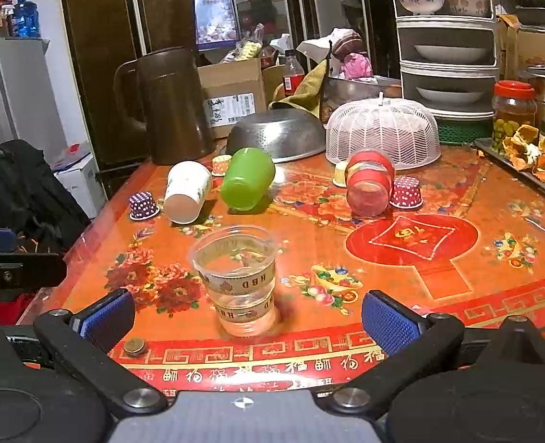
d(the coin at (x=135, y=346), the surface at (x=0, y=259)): 19 centimeters.
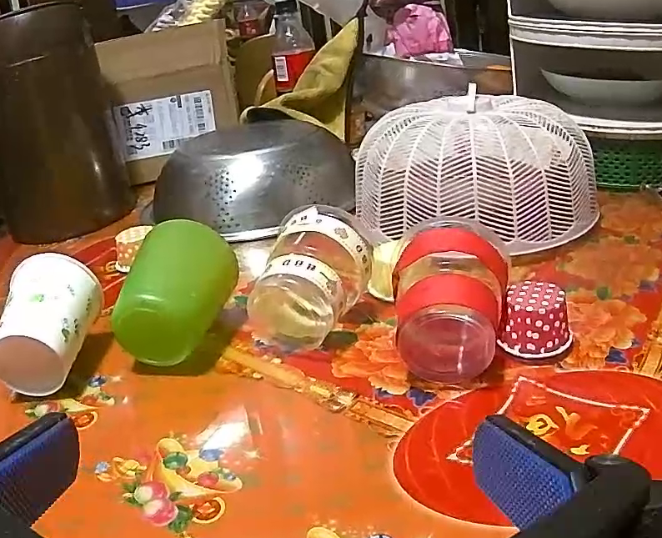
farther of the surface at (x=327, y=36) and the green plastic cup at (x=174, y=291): The surface at (x=327, y=36).
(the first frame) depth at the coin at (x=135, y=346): 30 centimeters.
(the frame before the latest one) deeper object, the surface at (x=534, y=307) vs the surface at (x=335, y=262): The surface at (x=335, y=262).
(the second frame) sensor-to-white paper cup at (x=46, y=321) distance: 36 centimeters.
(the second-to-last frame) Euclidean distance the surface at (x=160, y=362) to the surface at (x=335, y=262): 21 centimeters.
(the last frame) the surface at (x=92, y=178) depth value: 66 centimeters.
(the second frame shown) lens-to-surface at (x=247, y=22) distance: 82 centimeters.
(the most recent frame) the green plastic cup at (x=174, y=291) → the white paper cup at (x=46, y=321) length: 8 centimeters.
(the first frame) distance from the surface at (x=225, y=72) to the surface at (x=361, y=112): 42 centimeters.
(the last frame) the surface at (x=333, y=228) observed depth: 40 centimeters.
